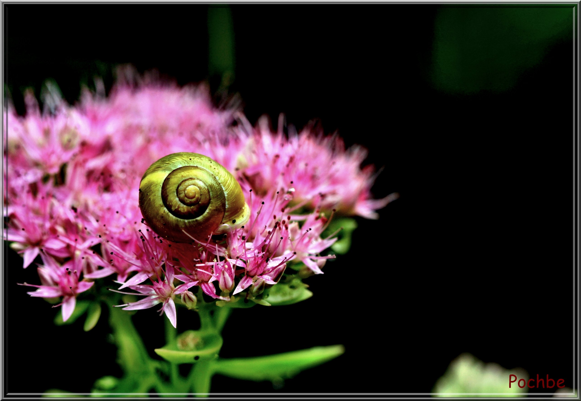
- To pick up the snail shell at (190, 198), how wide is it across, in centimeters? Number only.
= 1.9
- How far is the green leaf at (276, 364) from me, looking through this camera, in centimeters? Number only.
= 13.9
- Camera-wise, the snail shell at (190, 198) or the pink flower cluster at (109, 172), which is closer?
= snail shell
